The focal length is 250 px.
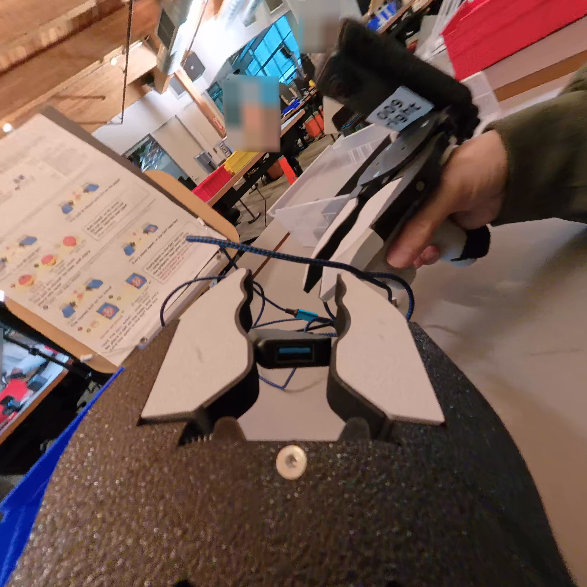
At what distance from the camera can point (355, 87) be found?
0.564ft

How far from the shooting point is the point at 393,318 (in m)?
0.092

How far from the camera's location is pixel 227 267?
3.218 feet

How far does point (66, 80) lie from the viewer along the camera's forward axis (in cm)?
389.3

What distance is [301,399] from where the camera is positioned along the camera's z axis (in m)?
0.273

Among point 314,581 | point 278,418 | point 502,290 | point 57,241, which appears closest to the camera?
point 314,581

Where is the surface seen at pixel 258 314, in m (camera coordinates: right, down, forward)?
(-0.063, 0.038, 0.450)

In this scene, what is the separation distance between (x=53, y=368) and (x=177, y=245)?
5.545 feet

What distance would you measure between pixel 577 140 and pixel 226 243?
0.236 meters

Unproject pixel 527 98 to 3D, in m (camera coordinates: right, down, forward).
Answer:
(0.362, -0.303, 0.382)

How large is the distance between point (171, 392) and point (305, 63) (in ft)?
14.512

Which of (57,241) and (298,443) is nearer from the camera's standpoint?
(298,443)

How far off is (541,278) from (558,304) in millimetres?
28

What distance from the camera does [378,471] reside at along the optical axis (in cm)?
4.8

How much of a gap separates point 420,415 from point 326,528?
0.034 m

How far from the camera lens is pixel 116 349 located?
38.9cm

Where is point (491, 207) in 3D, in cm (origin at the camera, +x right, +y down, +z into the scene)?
(15.0, -6.5, 18.7)

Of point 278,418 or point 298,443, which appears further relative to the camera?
point 278,418

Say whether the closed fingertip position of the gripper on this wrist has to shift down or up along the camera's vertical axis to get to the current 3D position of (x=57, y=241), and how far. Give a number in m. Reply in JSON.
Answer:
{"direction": "up", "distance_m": 0.077}

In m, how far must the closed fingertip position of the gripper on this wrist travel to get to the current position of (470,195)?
0.140

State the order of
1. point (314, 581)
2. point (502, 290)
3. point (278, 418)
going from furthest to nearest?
point (278, 418) > point (502, 290) > point (314, 581)

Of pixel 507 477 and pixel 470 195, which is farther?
pixel 470 195

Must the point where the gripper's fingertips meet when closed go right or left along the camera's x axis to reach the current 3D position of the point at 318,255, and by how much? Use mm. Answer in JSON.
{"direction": "right", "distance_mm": 21}

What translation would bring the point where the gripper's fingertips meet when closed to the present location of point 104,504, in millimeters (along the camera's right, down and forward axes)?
(-34, 49, -98)

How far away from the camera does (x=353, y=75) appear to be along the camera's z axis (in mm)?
163

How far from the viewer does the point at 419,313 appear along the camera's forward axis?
25.3cm

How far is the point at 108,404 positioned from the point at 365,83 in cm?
22.1
